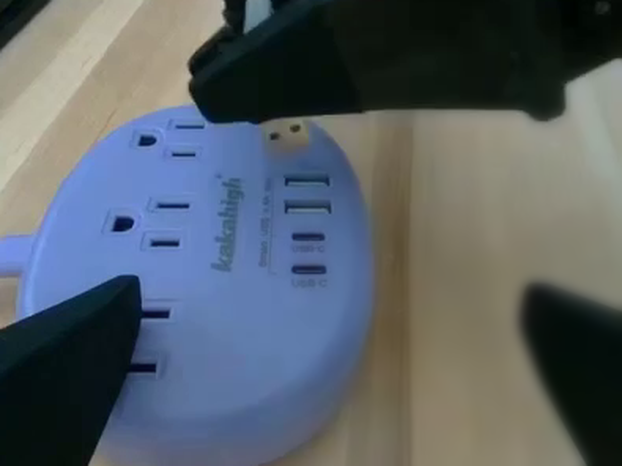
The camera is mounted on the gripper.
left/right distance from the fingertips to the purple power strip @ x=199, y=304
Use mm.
left 30

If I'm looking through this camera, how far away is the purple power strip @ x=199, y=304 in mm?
113

